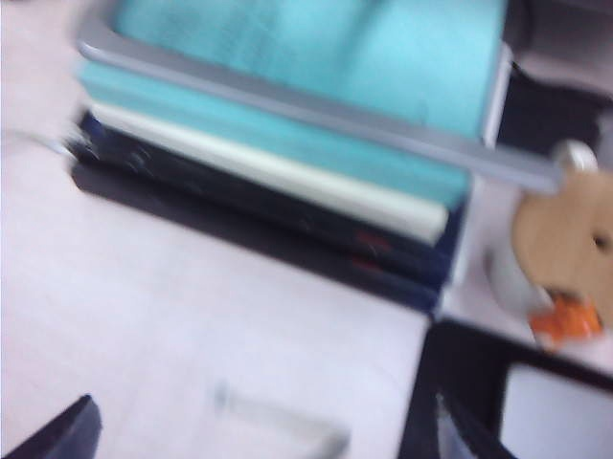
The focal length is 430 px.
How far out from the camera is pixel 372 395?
29.9 cm

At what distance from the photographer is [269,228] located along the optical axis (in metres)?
0.312

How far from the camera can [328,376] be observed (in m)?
0.302

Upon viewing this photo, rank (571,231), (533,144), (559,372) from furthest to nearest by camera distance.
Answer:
1. (533,144)
2. (559,372)
3. (571,231)

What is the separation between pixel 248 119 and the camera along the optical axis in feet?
0.881

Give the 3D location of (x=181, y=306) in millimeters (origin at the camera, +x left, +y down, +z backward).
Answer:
(95, 57, -316)

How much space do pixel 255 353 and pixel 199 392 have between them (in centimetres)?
4.4

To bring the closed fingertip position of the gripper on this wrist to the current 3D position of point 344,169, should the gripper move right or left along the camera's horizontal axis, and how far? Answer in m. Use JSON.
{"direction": "right", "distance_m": 0.029}

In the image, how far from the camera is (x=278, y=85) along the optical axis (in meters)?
0.270

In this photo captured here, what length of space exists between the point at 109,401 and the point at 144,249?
0.353 ft

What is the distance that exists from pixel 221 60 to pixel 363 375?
0.758 feet

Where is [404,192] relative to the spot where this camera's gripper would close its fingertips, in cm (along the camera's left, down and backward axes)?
(-6.8, -6.0, -18.1)

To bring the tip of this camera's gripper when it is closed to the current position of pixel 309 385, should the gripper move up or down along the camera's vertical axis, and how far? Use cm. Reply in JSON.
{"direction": "down", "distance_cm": 7.1}

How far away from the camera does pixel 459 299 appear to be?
1.071 feet

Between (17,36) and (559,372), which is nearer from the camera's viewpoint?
(559,372)

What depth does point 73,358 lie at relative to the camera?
0.299 metres

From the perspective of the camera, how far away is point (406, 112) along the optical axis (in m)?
0.270

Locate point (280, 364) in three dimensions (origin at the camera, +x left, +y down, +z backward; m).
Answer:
(0.022, 0.095, -0.304)

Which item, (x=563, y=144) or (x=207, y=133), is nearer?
(x=207, y=133)

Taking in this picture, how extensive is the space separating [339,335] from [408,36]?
0.693 ft

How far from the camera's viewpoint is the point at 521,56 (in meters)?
0.405

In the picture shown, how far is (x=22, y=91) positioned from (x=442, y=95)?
0.353 m

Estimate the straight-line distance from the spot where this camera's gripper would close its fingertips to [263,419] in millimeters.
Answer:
215

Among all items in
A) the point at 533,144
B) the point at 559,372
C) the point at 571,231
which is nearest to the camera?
the point at 571,231

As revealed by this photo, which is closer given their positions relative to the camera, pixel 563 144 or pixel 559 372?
pixel 559 372

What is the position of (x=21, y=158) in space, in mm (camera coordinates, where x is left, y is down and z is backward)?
(236, -57, -356)

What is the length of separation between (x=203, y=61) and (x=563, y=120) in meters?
0.313
